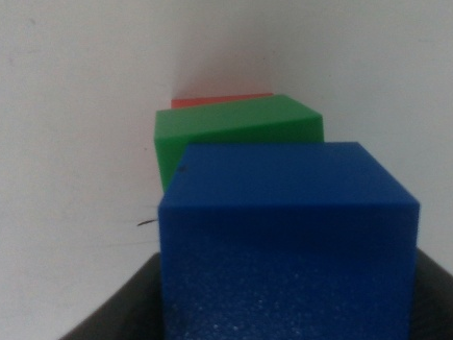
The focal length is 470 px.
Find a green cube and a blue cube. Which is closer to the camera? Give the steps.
Green cube: pixel (234, 138), depth: about 14.0 cm
Blue cube: pixel (287, 245), depth: about 9.3 cm
Depths: 9.3 < 14.0
Answer: blue cube
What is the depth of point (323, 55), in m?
0.23
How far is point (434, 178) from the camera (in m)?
0.26
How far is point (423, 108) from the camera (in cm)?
24.6
